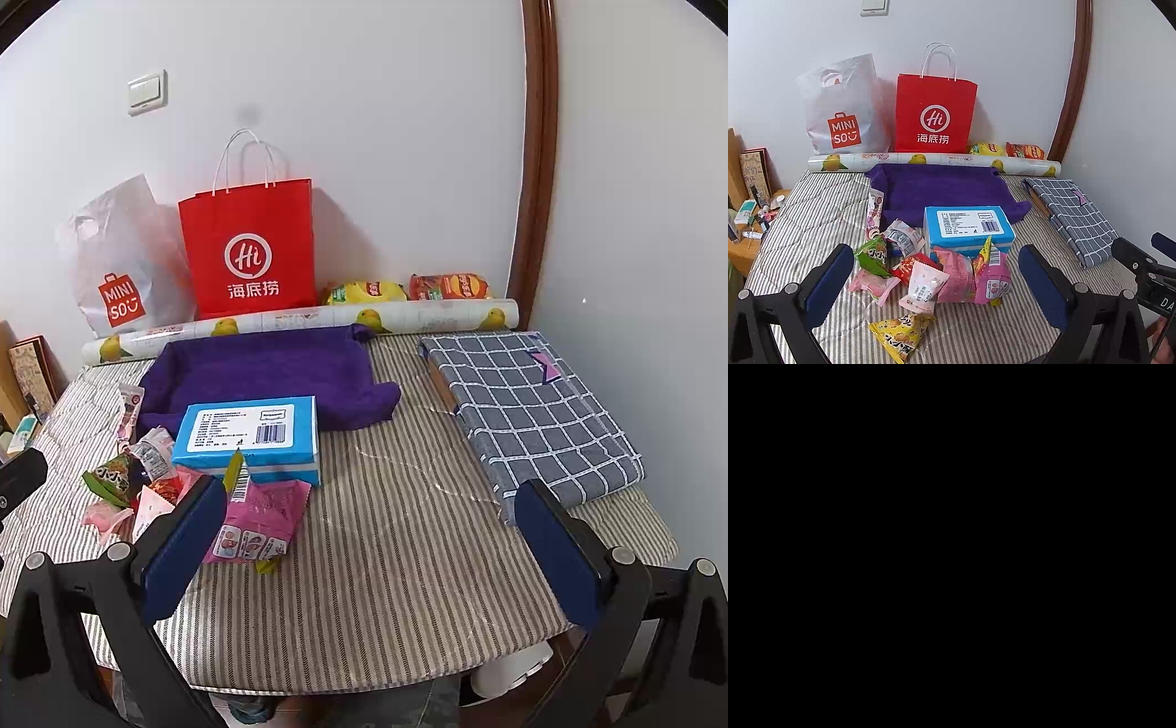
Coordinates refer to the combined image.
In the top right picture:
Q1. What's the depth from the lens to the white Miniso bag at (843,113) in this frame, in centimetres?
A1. 45.2 cm

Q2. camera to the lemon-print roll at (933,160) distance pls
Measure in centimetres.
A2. 56.3 cm

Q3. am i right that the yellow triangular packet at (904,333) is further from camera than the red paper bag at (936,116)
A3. no

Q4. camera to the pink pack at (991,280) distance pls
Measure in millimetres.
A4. 254 mm

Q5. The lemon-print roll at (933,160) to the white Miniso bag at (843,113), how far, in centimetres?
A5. 28.9 cm

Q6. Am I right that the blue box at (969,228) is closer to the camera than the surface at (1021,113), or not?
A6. yes

